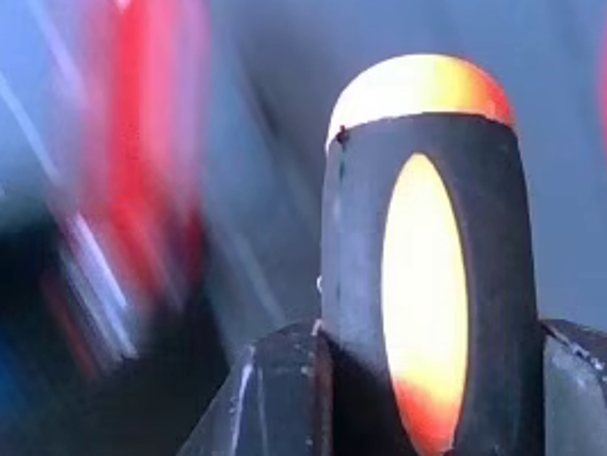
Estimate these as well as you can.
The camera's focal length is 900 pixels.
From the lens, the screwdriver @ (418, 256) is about 9.2 cm away.
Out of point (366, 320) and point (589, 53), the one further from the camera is point (589, 53).
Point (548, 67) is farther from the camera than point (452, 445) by 8.6 cm.
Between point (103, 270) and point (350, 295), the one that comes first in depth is point (350, 295).
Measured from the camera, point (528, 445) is 8.9 cm away.
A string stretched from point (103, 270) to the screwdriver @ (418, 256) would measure 10.8 cm.
